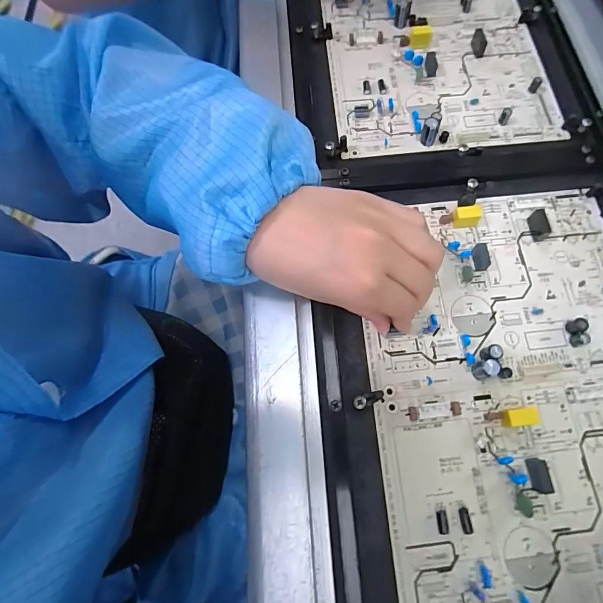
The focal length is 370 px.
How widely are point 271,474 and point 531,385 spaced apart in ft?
0.587

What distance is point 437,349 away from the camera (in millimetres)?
254

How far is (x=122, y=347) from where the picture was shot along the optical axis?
0.332m

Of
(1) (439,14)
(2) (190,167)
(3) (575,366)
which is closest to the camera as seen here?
(2) (190,167)

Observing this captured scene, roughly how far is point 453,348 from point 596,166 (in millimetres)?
193

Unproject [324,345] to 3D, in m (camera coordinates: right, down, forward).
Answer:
(0.018, 0.029, 0.261)

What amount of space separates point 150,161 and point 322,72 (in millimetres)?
204

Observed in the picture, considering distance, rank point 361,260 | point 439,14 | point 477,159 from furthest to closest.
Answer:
point 439,14 > point 477,159 > point 361,260

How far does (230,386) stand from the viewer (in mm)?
456

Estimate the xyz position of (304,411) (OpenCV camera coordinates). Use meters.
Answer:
(0.004, 0.070, 0.247)

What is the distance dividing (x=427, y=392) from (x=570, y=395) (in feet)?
0.314

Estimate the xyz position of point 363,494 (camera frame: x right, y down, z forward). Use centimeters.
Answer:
(4.0, 11.7, 23.5)

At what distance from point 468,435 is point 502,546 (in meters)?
0.061

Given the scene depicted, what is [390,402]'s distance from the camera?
0.248 m

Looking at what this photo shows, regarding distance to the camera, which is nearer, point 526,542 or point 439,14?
point 526,542

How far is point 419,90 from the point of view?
12.48 inches

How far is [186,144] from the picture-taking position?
0.215 m

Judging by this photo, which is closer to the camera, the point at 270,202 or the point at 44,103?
the point at 270,202

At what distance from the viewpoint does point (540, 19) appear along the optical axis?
0.319 m

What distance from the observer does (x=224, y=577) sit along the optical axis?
0.381 m

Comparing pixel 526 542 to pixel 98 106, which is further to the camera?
pixel 98 106

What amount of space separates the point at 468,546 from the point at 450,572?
1.7 cm

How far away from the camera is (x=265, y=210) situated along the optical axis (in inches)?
7.73
